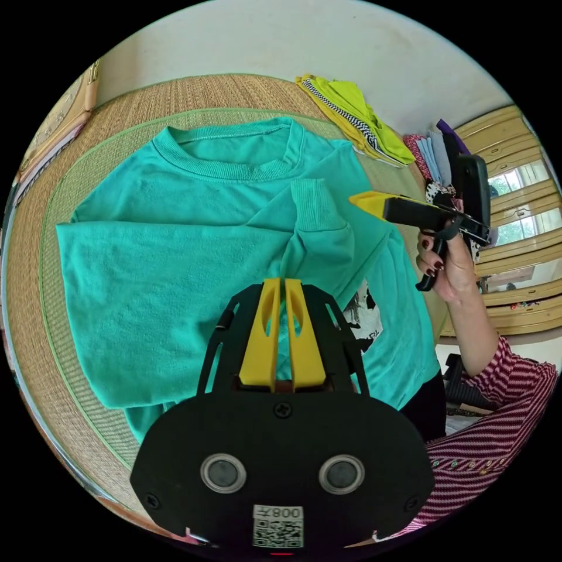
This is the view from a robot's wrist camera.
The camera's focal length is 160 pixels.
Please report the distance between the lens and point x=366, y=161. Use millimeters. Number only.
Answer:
347
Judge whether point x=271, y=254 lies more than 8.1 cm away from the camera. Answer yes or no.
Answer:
yes
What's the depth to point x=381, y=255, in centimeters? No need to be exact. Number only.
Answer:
27
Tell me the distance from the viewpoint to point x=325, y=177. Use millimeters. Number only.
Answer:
239
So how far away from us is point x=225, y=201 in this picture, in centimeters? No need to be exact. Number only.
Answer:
18
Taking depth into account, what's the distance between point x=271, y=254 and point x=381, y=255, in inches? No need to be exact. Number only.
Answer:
9
